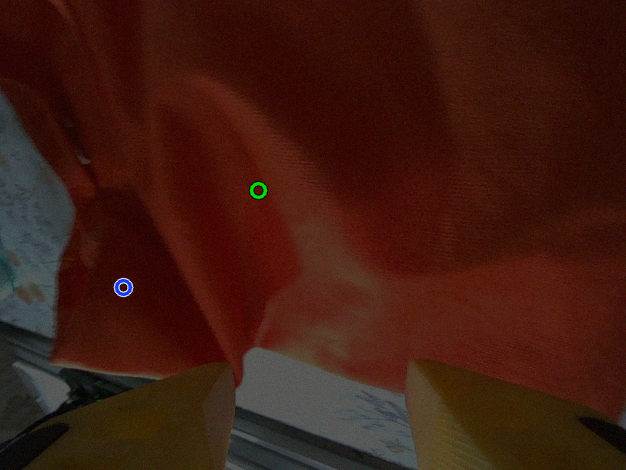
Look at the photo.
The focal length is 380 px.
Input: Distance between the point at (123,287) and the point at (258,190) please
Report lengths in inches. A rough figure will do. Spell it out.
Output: Three inches.
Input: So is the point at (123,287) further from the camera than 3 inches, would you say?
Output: Yes.
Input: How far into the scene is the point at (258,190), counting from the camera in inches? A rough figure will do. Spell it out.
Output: Five inches.
